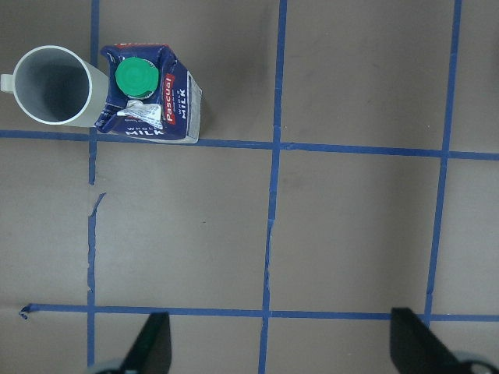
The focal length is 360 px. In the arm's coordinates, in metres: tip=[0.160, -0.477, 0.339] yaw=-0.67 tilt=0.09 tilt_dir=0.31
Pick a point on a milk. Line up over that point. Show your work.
Milk: at (151, 106)
Spot straight below the gripper: (248, 218)
Gap right in the image ≈ -0.084 m
Gap up in the image ≈ 0.121 m
Image right, in the arm's axes = (cos(yaw), sin(yaw)) = (cos(-0.67), sin(-0.67)) = (0.784, -0.621)
Image up, in the arm's axes = (-sin(yaw), cos(yaw)) = (0.621, 0.784)
Move = gap right × image right + gap up × image up = -0.084 × (0.784, -0.621) + 0.121 × (0.621, 0.784) = (0.009, 0.147) m
Goal = tip + move = (0.160, -0.477) + (0.009, 0.147) = (0.169, -0.330) m
Length of the move = √(0.009² + 0.147²) = 0.147 m
Already lined up (within 0.02 m)? 0.147 ≥ 0.02, so no
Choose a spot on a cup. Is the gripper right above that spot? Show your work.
Cup: at (52, 83)
Spot straight below the gripper: (248, 218)
Gap right in the image ≈ -0.242 m
Gap up in the image ≈ 0.181 m
Image right, in the arm's axes = (cos(yaw), sin(yaw)) = (cos(-0.67), sin(-0.67)) = (0.784, -0.621)
Image up, in the arm's axes = (-sin(yaw), cos(yaw)) = (0.621, 0.784)
Move = gap right × image right + gap up × image up = -0.242 × (0.784, -0.621) + 0.181 × (0.621, 0.784) = (-0.077, 0.292) m
Goal = tip + move = (0.160, -0.477) + (-0.077, 0.292) = (0.083, -0.185) m
Length of the move = √((-0.077)² + 0.292²) = 0.302 m
Lined up (within 0.02 m)? 0.302 ≥ 0.02, so no
